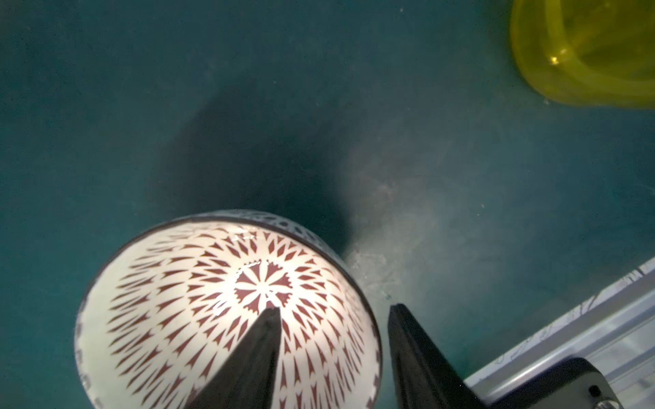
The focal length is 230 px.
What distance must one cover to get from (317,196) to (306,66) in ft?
0.22

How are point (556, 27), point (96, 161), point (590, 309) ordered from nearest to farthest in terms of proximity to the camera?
point (556, 27), point (96, 161), point (590, 309)

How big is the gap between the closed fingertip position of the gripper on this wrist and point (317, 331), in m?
0.04

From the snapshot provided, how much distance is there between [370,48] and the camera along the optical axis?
123 millimetres

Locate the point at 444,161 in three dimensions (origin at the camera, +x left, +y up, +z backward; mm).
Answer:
(-69, 18, -136)

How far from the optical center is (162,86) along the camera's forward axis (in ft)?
0.41

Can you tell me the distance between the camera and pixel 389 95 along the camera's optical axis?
128mm

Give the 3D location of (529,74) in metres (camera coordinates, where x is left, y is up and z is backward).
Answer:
(-0.108, 0.060, -0.122)

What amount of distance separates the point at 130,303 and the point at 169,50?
0.12m

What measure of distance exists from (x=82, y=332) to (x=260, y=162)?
97 millimetres

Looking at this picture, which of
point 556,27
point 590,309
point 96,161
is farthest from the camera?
point 590,309

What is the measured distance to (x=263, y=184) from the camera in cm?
13.6

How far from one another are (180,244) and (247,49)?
0.323 ft

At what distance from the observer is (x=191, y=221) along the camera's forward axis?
0.07 meters

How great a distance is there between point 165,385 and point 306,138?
13.1 cm

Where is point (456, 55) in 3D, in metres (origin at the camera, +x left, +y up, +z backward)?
(-0.070, 0.071, -0.125)

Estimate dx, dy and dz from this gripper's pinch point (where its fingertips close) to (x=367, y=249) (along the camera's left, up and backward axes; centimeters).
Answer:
(-2.5, 1.8, -5.1)

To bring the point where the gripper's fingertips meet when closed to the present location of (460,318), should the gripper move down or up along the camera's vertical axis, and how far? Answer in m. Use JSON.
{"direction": "down", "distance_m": 0.028}

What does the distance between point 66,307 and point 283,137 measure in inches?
6.88

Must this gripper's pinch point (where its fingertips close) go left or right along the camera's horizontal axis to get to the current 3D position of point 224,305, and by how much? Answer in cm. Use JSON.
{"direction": "left", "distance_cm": 6.0}

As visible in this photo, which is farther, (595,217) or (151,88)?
(595,217)

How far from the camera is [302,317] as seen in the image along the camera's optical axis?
132 millimetres

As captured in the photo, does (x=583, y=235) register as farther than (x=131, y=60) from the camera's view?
Yes

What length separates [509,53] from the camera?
0.412 ft

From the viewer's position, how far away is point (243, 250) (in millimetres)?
126

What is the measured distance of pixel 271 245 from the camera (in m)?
0.13

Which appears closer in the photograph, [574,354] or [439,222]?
[439,222]
